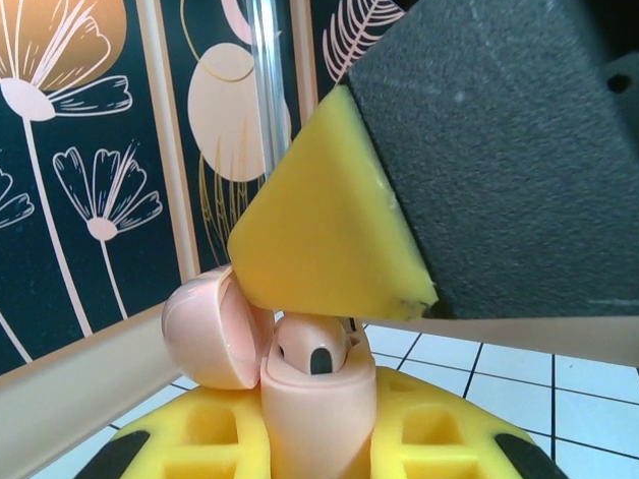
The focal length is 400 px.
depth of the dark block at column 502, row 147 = 5.0 centimetres
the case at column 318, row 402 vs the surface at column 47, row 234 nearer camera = the case at column 318, row 402
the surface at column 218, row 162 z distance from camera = 72.0 centimetres
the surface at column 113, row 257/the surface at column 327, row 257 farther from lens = the surface at column 113, row 257
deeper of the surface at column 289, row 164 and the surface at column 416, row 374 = the surface at column 416, row 374
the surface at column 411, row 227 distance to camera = 5.3 centimetres
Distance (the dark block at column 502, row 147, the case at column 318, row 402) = 4.4 centimetres
